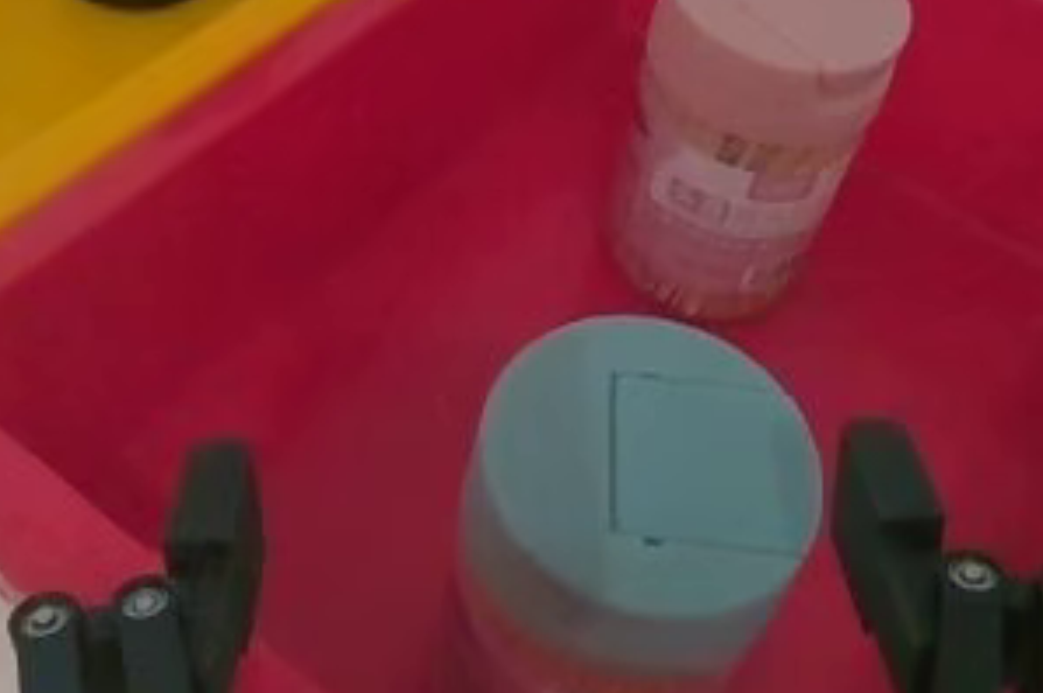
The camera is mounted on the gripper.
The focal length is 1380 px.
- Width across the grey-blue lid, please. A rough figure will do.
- 5 cm
